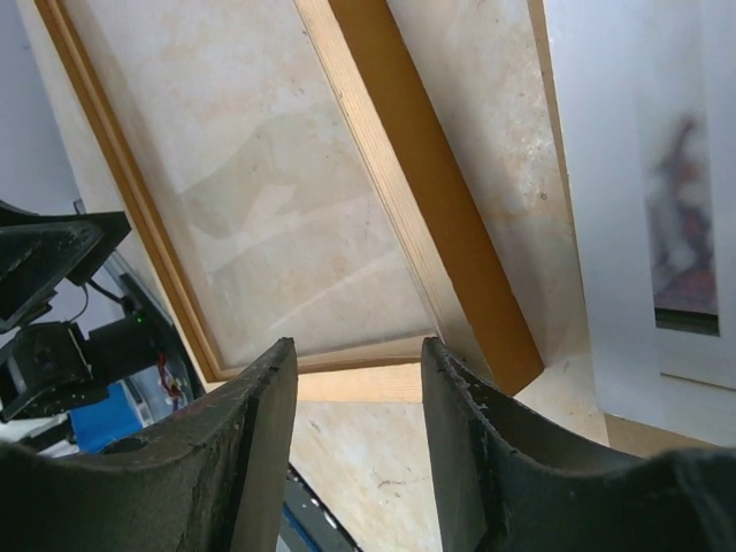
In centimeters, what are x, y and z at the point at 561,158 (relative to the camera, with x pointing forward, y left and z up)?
(11.6, -4.6, 2.8)

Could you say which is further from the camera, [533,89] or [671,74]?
[533,89]

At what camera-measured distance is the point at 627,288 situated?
4.33 inches

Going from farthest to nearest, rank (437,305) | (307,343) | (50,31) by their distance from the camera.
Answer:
1. (50,31)
2. (307,343)
3. (437,305)

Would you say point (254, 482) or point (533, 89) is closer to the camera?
point (254, 482)

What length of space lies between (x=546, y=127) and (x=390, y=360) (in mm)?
106

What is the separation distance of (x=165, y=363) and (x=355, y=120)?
0.499m

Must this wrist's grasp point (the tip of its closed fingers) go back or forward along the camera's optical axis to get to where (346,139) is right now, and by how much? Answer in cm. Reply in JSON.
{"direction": "forward", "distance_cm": 2.9}

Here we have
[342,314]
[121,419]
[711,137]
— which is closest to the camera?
[711,137]

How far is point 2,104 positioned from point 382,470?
67.6 centimetres

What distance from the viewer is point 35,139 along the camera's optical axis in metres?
0.664

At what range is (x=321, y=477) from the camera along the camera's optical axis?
0.331m

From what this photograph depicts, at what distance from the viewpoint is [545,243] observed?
5.09 inches

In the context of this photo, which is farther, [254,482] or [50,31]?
[50,31]

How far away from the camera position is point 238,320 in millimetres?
345

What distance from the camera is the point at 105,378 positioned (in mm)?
515

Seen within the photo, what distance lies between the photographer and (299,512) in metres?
0.389

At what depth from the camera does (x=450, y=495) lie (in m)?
0.101

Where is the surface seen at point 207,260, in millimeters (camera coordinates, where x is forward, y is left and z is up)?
(352, 113, 11)

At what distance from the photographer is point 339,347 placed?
0.240 m

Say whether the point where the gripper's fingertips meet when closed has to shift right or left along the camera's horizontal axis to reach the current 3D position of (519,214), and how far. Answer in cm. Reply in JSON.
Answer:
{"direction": "right", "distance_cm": 4.3}

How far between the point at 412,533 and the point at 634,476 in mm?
243

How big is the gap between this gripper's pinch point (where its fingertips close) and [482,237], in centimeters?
4.8

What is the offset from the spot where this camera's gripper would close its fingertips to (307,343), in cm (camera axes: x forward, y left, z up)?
(12.0, 3.0, -1.5)

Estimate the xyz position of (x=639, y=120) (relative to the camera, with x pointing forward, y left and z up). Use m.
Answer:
(0.095, -0.053, 0.030)

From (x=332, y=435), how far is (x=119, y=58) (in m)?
0.293
